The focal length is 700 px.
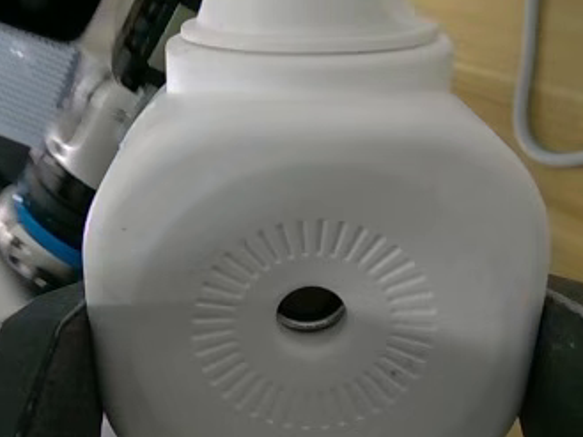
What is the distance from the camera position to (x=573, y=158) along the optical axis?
0.348m

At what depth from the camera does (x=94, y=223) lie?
81mm

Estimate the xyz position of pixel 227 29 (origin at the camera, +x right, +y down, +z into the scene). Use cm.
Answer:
(-0.7, -2.2, 8.0)

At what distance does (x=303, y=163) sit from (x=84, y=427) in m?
0.042

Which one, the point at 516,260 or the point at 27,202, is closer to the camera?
the point at 516,260

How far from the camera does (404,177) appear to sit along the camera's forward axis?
0.077 meters

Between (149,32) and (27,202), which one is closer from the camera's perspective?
(149,32)

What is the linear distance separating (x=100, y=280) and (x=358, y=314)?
32mm

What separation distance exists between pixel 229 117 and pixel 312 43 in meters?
0.012

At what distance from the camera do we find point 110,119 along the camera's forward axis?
292mm

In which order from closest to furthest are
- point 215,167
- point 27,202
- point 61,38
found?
point 215,167
point 61,38
point 27,202

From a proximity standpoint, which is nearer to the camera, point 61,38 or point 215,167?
point 215,167

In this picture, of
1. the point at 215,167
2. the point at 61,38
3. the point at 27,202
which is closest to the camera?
the point at 215,167

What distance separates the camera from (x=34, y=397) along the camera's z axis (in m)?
0.067

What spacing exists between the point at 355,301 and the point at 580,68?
0.331 m

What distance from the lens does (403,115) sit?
0.077m

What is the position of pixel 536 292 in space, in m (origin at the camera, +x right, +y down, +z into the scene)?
(0.029, 0.009, 0.085)

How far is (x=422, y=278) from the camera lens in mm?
82

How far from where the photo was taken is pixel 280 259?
8.1 centimetres

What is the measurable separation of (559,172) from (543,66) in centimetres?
6.9

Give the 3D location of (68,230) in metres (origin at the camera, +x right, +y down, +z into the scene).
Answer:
(-0.104, 0.006, 0.316)

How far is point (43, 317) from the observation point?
0.084 m
